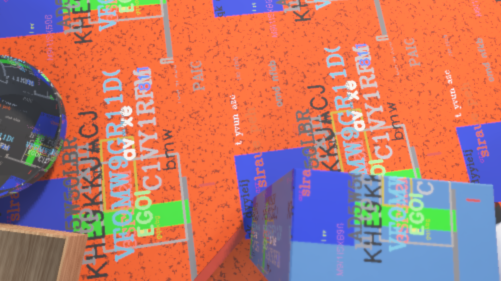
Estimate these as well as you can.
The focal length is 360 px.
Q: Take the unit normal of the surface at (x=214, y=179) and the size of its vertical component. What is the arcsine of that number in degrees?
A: About 90 deg
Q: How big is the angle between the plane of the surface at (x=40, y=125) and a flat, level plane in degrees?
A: About 0 deg
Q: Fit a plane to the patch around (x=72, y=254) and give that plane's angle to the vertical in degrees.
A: About 0 deg
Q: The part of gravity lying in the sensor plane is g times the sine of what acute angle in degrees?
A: About 14 deg
